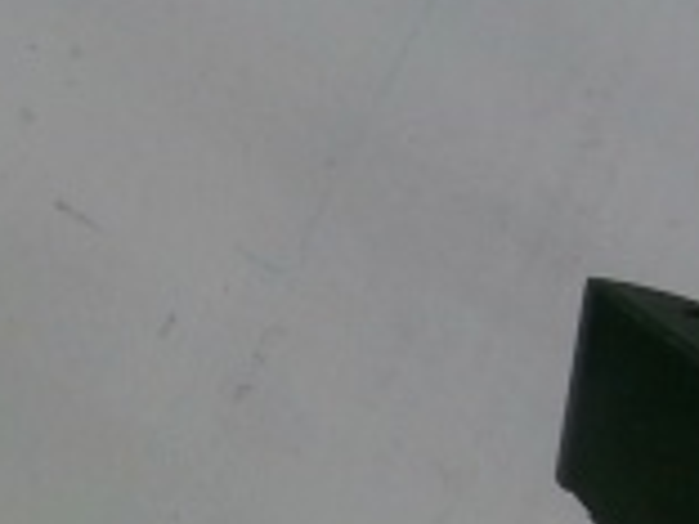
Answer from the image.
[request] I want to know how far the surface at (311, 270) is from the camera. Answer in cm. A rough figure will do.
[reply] 27 cm.
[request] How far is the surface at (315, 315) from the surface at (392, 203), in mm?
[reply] Around 36 mm, point to point.
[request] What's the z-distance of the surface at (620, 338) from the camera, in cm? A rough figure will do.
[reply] Approximately 10 cm.
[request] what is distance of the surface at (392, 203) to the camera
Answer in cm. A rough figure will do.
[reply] 27 cm.
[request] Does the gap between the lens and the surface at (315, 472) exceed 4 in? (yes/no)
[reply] Yes
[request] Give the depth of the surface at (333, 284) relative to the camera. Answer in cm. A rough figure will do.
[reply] The camera is 27 cm from the surface at (333, 284).
